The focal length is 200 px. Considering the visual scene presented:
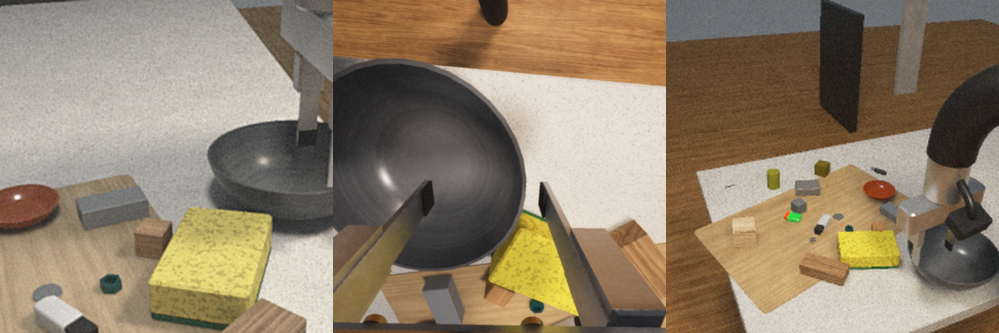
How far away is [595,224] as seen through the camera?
21.7 cm

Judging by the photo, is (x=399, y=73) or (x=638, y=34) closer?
(x=399, y=73)

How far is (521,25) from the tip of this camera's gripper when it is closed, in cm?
80.1

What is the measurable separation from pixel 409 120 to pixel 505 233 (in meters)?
0.130

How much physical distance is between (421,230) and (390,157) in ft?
0.258

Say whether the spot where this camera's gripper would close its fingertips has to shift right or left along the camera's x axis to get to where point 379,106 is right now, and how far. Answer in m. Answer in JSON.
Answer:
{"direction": "left", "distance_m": 0.089}

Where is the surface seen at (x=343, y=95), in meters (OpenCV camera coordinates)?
(-0.111, -0.050, 0.143)

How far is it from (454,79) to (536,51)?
2.482 ft

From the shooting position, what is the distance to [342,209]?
6.95 inches

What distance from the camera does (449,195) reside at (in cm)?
20.8

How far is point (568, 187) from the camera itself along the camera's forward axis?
0.203m

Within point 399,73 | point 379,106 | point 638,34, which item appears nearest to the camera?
point 399,73

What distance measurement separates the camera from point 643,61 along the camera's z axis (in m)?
0.750

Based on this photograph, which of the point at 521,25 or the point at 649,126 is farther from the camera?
the point at 521,25

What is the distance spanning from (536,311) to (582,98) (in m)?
0.256

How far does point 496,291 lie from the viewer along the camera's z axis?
0.221 meters

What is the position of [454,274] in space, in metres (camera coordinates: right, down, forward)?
(-0.055, 0.133, 0.250)

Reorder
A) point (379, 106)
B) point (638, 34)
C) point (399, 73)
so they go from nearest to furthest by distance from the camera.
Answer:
point (399, 73) → point (379, 106) → point (638, 34)

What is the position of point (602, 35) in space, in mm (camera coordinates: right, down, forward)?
(372, -473, 729)

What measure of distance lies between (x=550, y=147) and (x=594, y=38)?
2.506ft

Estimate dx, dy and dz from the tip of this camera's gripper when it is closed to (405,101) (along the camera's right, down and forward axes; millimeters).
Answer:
(-68, -71, 31)

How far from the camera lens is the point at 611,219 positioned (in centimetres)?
21.3

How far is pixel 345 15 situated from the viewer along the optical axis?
748 mm

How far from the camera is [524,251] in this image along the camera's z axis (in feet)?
0.614

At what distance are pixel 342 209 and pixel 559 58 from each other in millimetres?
820
